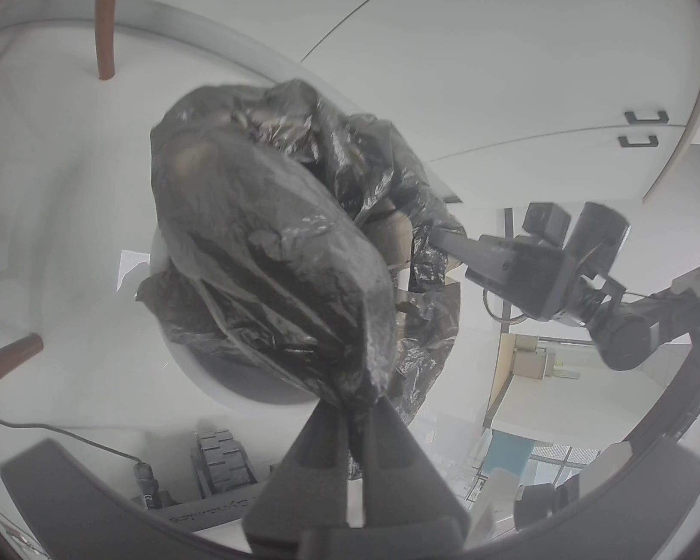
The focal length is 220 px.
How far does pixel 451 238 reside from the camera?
0.482ft

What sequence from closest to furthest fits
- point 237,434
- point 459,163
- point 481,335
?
1. point 237,434
2. point 459,163
3. point 481,335

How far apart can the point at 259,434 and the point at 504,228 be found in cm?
257.3

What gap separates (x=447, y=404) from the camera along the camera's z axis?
1043 millimetres

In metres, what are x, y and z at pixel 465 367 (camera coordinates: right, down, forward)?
(0.681, 0.524, 1.190)

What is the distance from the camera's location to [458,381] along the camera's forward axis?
3.686 ft

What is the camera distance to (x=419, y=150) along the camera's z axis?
47.9 centimetres

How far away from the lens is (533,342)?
3.013 metres

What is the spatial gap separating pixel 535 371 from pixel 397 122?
4.281m

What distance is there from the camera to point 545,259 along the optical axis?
121 mm

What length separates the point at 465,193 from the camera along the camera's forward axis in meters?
0.667

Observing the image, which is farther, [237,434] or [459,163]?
[459,163]

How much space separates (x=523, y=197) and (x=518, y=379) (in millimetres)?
3533

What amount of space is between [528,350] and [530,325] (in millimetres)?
2029

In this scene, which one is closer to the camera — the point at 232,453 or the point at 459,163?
the point at 232,453

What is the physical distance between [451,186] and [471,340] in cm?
99.2

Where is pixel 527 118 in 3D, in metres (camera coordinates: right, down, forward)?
(0.337, -0.299, 0.284)

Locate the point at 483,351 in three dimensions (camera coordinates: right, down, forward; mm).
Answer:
(1023, 558, 1518)

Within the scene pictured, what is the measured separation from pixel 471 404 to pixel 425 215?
1.831 metres

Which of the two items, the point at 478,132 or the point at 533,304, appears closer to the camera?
the point at 533,304

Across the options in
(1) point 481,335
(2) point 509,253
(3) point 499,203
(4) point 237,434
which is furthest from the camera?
(1) point 481,335

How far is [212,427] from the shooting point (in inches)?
11.97

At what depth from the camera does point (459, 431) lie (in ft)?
4.243
